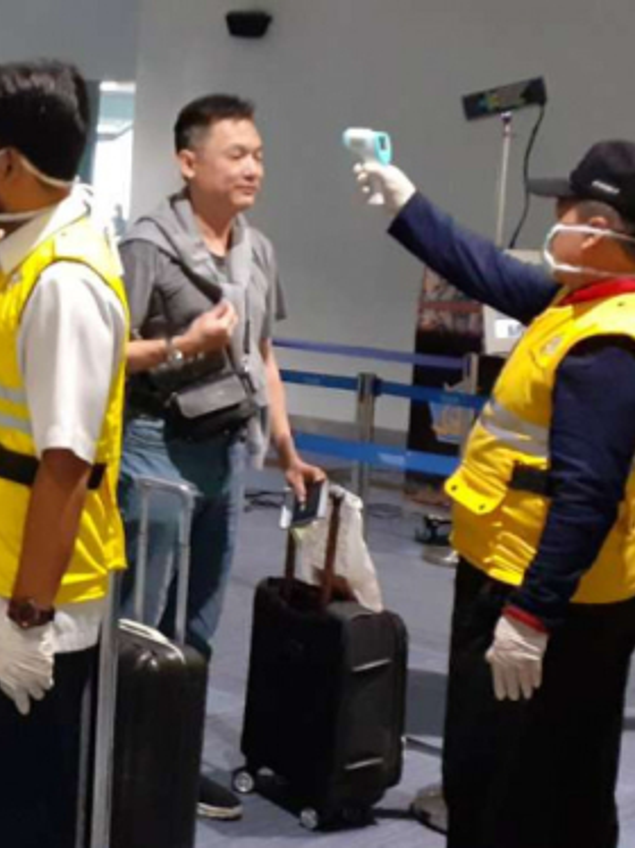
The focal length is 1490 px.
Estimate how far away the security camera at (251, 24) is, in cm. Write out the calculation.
Edge pixels: (224, 21), (273, 21)
Real size ≈ 34.2 cm
Size in the image = 273 - 224 = 49 px
Depth = focal length × real size / size in the image = 1490 × 34.2 / 49 = 1040.0 cm
